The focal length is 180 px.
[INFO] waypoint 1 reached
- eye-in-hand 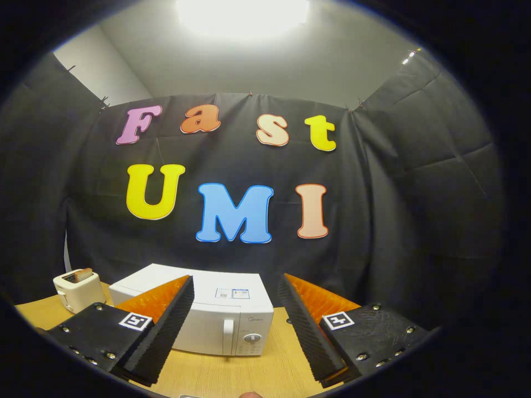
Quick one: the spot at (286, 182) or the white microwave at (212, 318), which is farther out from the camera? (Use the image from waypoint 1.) The spot at (286, 182) is the farther one.
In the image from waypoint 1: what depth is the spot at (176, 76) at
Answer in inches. About 65.3 in.
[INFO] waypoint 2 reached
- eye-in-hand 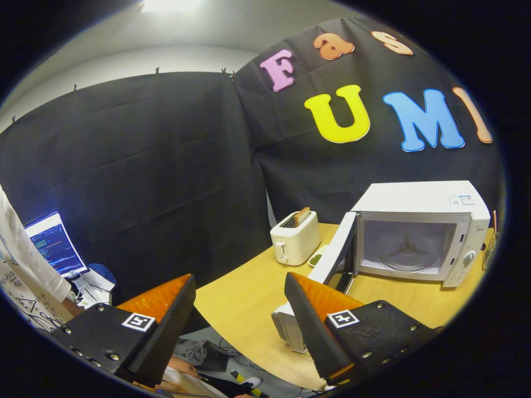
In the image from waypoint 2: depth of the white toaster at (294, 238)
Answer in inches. Estimated at 23.1 in.
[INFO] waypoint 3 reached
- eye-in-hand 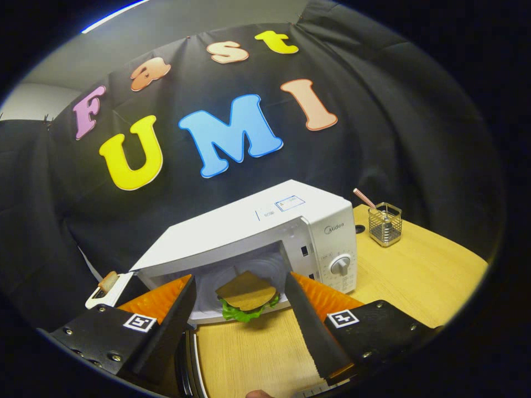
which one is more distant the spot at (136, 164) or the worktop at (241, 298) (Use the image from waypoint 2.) The spot at (136, 164) lies farther out.
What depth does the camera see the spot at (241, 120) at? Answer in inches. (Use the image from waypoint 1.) Depth: 35.3 in.
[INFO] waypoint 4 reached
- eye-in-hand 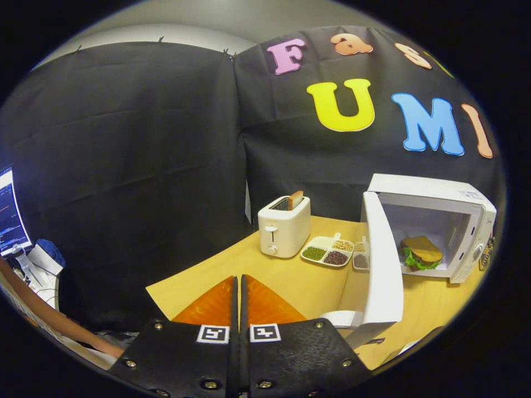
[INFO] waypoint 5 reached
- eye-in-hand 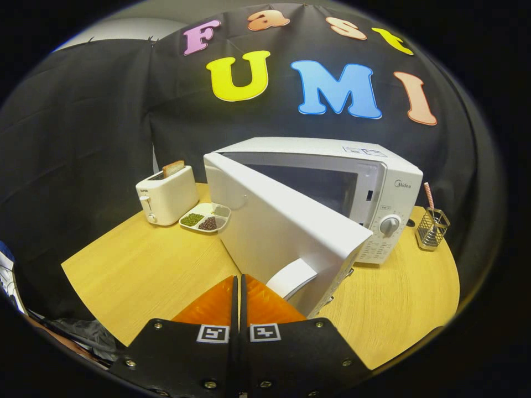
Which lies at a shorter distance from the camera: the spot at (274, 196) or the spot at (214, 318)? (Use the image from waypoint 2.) The spot at (214, 318) is in front.
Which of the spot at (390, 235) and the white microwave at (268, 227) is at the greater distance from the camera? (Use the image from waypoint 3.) Farther: the spot at (390, 235)
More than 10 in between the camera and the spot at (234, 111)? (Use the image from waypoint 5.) yes
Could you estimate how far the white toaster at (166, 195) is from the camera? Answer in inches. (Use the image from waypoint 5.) It's about 18.9 in away.
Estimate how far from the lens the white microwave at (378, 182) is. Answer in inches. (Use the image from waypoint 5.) Roughly 9.9 in.
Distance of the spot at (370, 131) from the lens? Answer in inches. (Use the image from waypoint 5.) Roughly 22.9 in.
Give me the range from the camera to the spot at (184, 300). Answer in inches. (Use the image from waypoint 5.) Around 10.1 in.
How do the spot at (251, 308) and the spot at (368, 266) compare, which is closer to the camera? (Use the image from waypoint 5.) Closer: the spot at (251, 308)
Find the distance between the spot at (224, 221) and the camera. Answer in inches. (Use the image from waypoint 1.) Close to 30.5 in.
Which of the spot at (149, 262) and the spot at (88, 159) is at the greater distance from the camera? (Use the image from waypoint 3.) The spot at (88, 159) lies farther out.
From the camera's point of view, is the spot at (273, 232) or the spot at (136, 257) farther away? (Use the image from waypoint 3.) The spot at (136, 257), I'd say.
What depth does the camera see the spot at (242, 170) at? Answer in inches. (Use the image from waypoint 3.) I'd estimate 26.3 in.
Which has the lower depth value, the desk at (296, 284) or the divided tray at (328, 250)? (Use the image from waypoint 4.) The desk.
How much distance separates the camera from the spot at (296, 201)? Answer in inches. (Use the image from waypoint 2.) Depth: 43.2 in.
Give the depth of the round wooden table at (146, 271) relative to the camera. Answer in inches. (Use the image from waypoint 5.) It's roughly 12.7 in from the lens.
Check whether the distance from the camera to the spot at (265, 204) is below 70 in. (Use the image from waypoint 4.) yes
